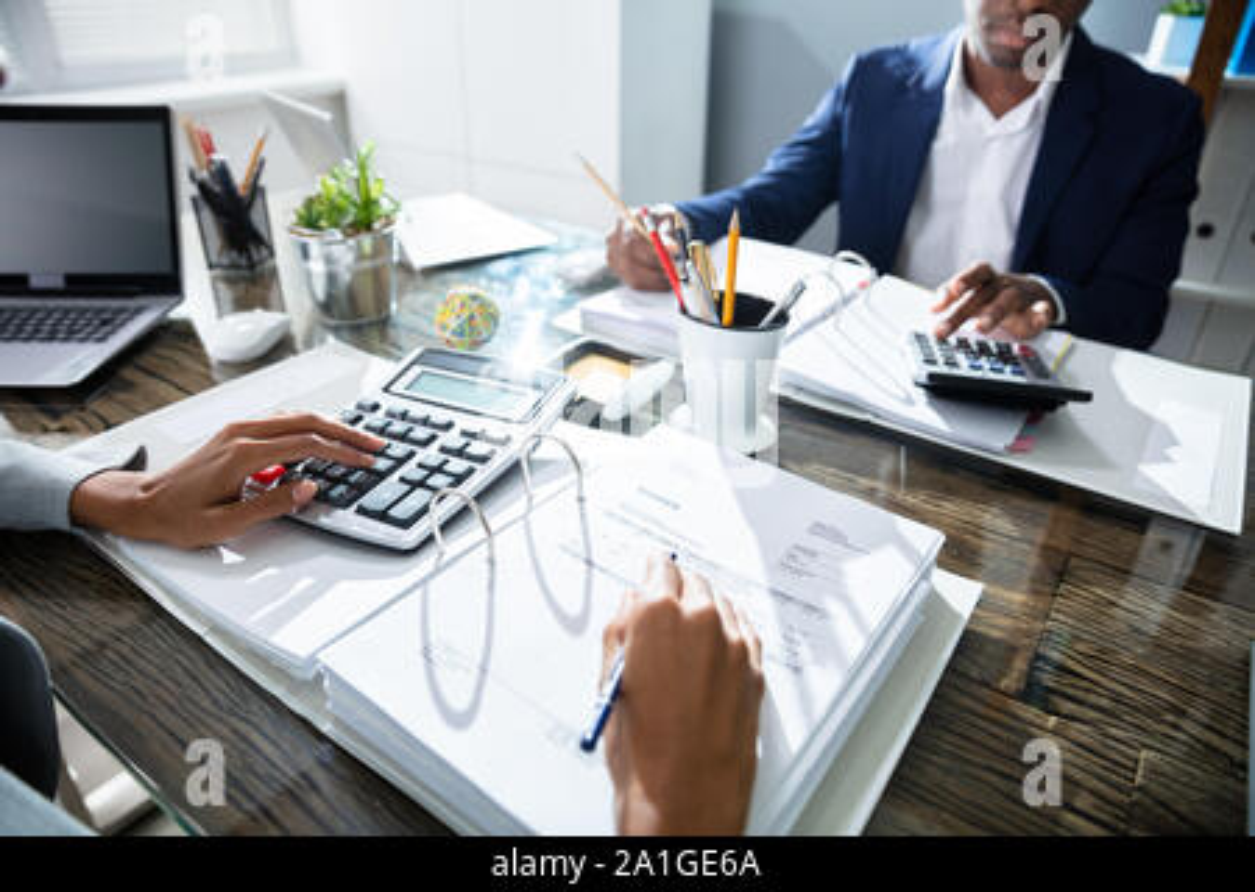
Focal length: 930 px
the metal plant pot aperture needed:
87 mm
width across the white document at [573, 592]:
168 mm
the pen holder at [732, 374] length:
93 mm
